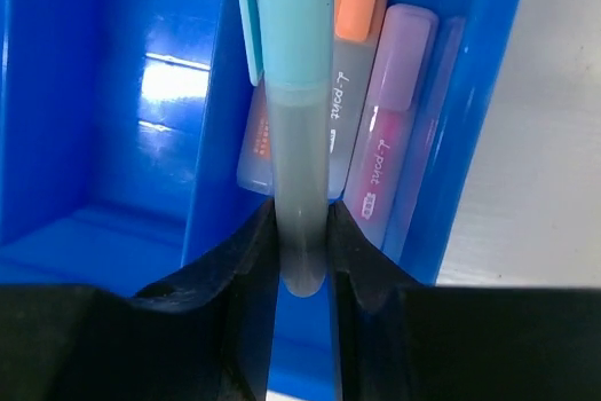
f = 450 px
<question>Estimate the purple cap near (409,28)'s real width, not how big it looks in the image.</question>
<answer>20 millimetres</answer>
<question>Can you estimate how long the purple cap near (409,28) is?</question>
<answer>44 millimetres</answer>
